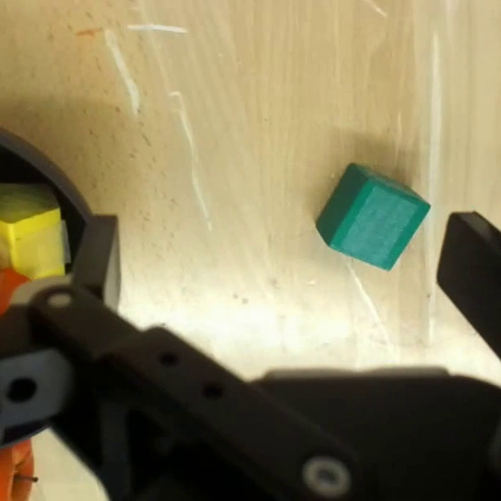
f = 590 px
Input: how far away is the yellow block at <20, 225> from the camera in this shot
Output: About 26.6 cm.
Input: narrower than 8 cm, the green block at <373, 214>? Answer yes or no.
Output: Yes.
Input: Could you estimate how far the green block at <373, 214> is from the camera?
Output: About 29.1 cm.
